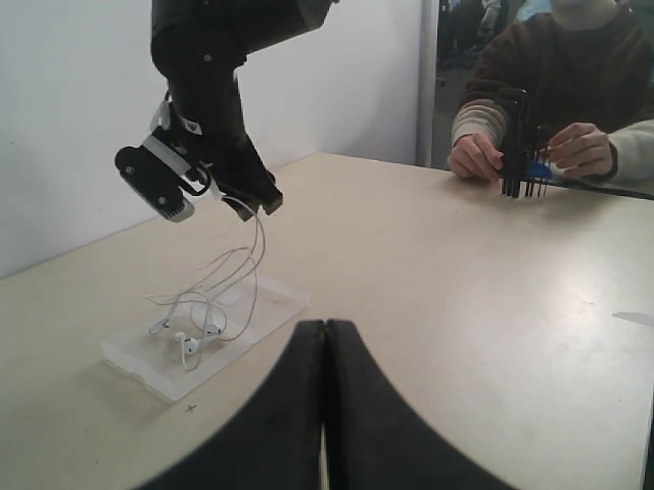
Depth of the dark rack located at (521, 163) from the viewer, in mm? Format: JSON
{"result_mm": 837}
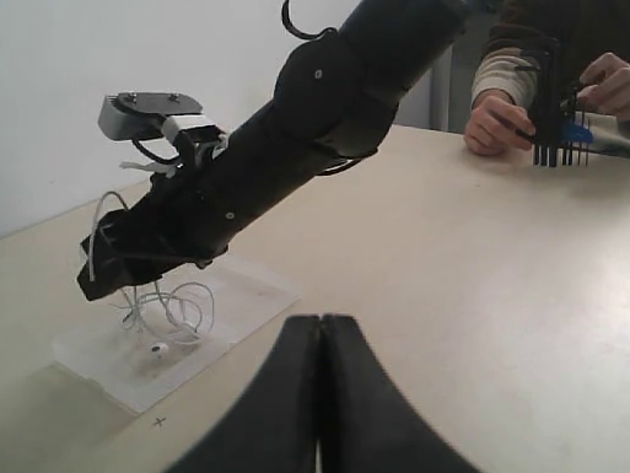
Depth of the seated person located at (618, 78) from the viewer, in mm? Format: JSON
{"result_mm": 732}
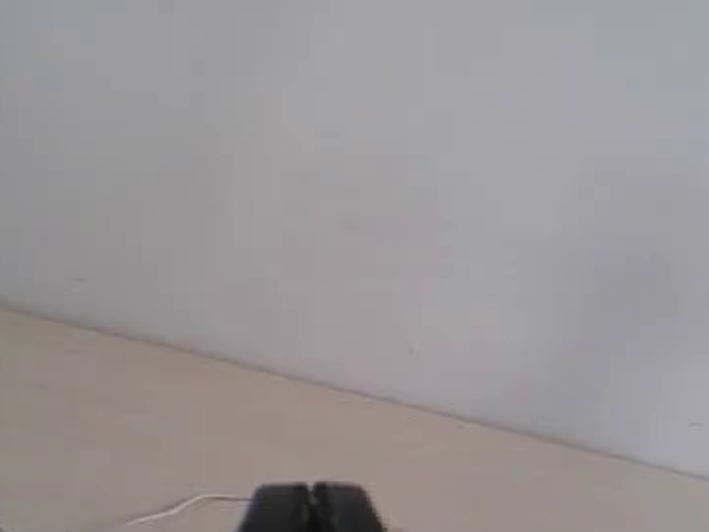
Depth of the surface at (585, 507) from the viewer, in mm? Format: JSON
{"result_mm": 688}
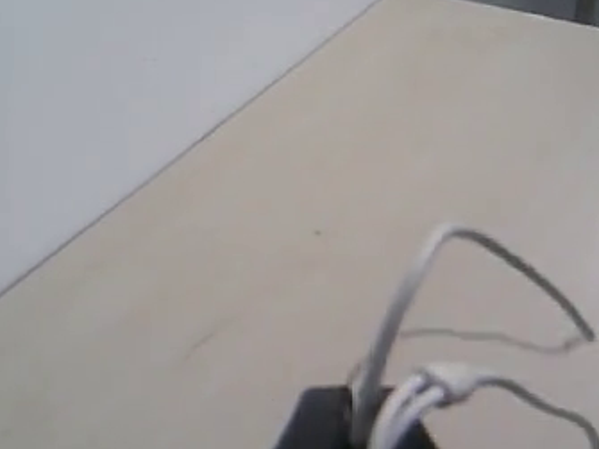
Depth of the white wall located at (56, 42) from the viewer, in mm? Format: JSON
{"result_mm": 557}
